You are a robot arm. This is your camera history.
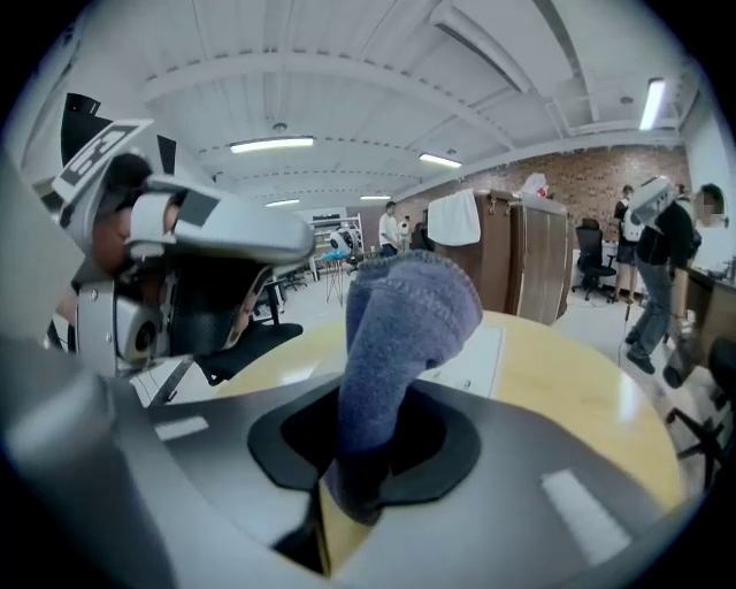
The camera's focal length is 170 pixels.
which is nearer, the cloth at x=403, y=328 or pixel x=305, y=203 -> cloth at x=403, y=328
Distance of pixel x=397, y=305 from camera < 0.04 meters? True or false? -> false
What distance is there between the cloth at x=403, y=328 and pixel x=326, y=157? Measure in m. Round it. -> 4.2
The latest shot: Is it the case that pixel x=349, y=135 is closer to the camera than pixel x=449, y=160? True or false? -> true
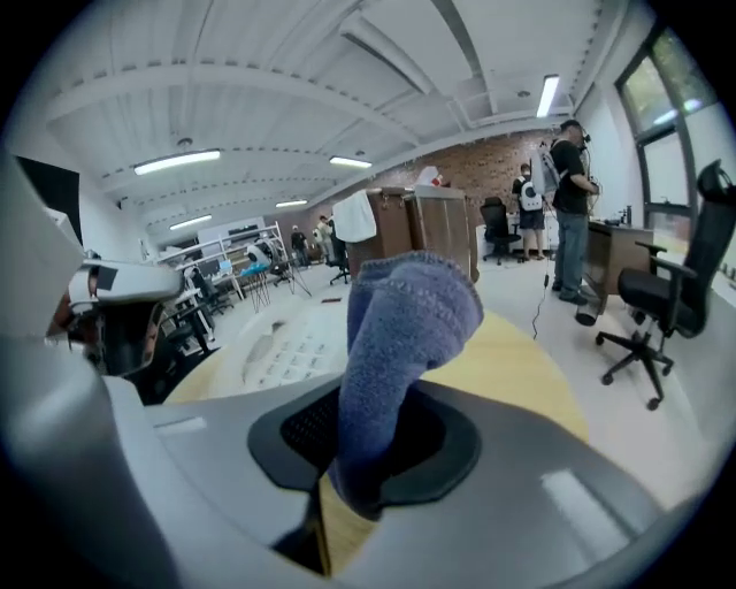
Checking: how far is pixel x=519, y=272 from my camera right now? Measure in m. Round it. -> 1.9
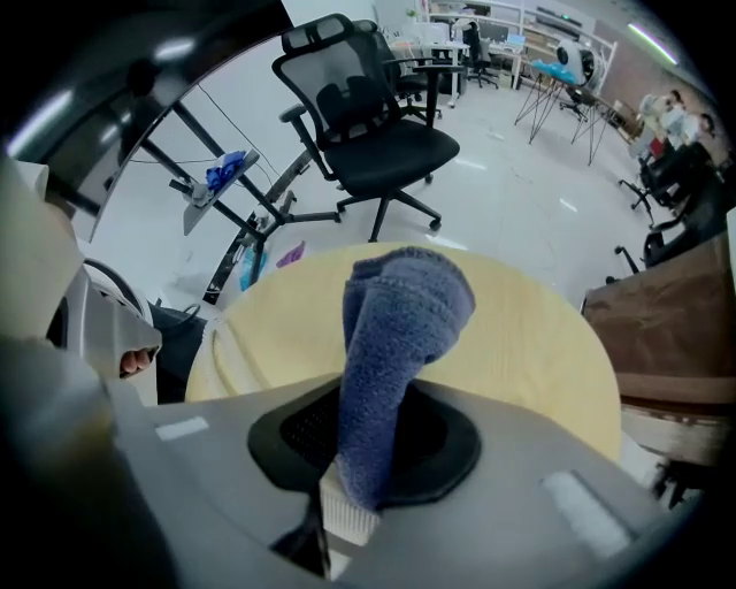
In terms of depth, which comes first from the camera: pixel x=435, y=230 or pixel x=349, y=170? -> pixel x=349, y=170
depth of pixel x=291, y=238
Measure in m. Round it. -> 1.1
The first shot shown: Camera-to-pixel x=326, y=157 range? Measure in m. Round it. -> 3.1
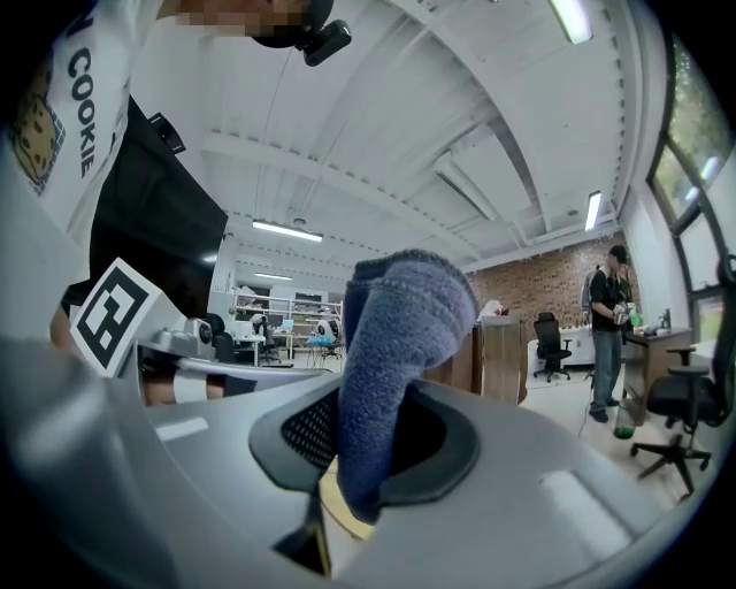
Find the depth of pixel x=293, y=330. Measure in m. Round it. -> 4.8
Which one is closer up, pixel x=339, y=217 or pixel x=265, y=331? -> pixel x=339, y=217
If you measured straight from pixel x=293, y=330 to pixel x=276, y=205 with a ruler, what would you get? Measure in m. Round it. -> 3.6
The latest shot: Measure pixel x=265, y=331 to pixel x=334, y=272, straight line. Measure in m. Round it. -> 2.7
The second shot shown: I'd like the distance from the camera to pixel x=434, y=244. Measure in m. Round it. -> 1.0
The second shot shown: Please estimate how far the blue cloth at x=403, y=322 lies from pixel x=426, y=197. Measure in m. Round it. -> 1.1
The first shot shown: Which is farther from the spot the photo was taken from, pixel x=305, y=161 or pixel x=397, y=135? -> pixel x=305, y=161
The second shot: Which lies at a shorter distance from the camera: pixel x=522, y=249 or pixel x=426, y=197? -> pixel x=426, y=197
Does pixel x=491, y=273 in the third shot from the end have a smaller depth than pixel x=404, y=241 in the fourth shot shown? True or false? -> true
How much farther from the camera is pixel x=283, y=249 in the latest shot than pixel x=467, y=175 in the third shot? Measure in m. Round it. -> 3.1
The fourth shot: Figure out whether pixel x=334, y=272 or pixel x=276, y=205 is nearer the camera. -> pixel x=276, y=205
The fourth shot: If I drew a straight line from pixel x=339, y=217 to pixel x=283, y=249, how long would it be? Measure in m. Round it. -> 2.1
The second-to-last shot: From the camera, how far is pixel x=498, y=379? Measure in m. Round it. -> 0.1
